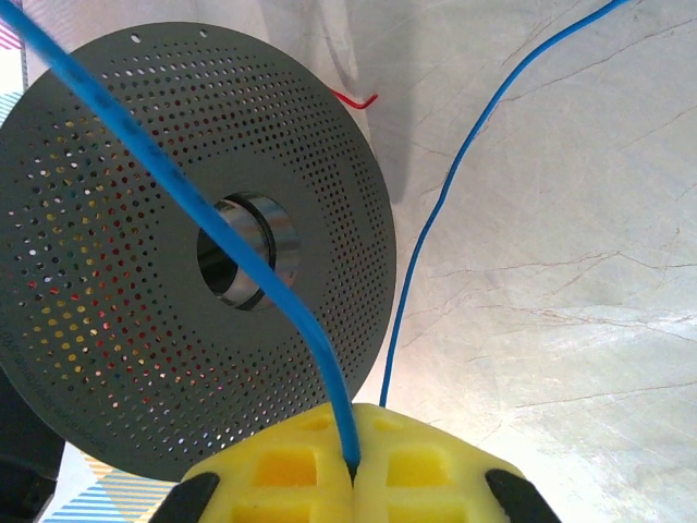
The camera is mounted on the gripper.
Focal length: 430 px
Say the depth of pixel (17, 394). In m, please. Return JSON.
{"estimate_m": 0.162}
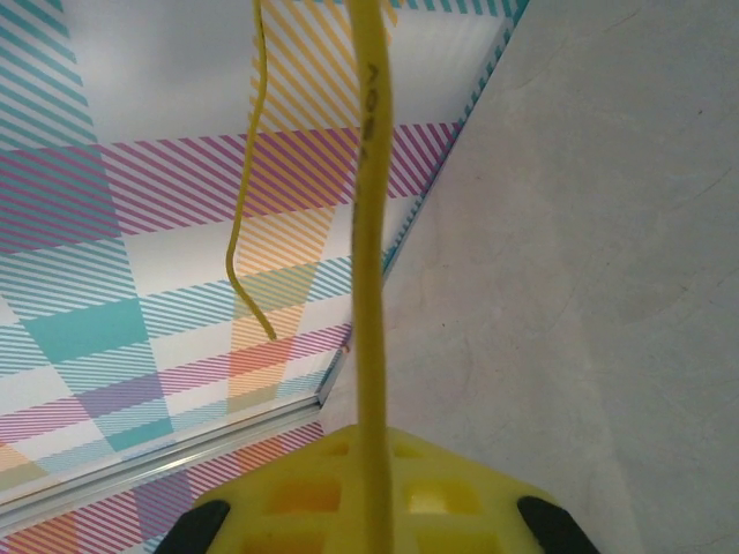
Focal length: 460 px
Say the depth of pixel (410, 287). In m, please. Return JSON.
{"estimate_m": 0.475}
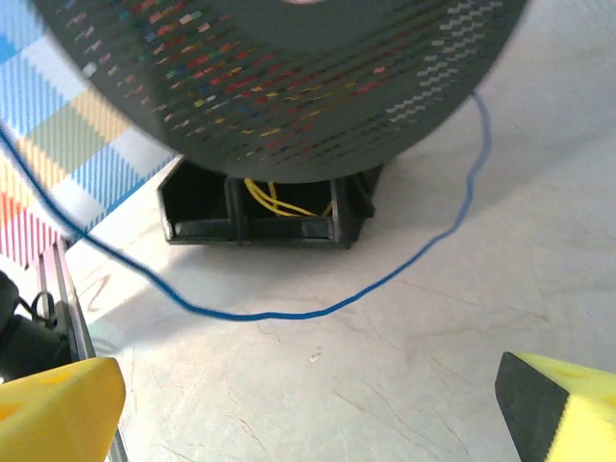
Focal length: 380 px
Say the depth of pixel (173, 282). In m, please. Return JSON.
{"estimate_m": 0.439}
